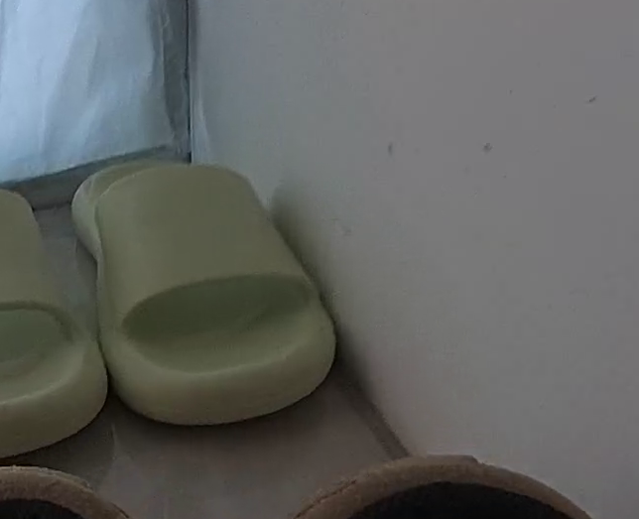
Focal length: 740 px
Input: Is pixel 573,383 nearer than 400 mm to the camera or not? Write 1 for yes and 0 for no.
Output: 1
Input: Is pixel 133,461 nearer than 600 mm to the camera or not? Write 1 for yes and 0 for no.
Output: 1
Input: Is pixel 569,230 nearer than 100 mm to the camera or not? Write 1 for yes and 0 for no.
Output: 0
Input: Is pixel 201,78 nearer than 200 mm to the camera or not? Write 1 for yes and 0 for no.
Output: 0
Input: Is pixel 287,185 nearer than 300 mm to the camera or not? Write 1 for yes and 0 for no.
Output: 0
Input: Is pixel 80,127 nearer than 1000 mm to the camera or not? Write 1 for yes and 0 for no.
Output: 1
